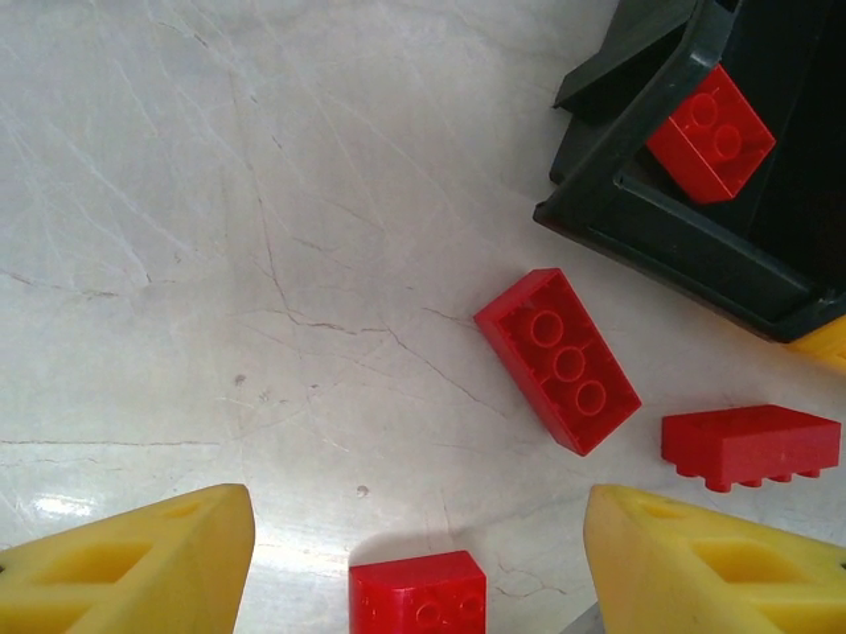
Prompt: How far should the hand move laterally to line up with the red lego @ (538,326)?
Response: Right 4.4 cm.

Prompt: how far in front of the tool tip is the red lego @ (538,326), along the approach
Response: 9.8 cm.

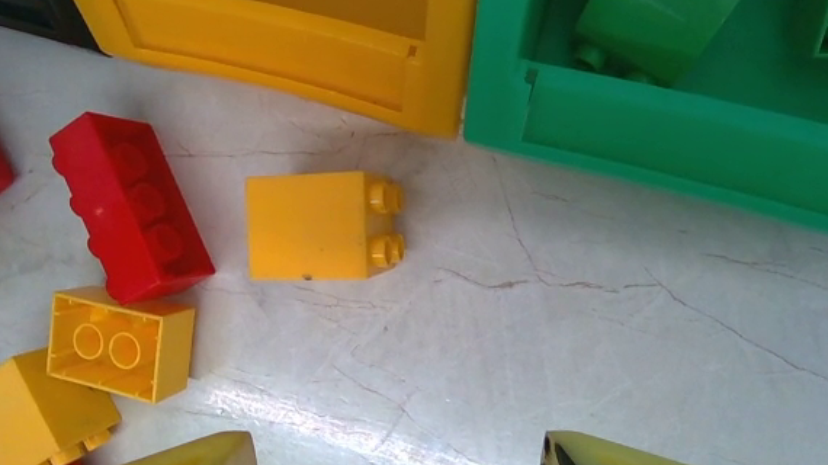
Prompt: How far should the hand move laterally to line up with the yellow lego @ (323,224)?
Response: Left 2.1 cm.

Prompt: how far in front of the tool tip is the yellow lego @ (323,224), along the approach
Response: 8.6 cm.

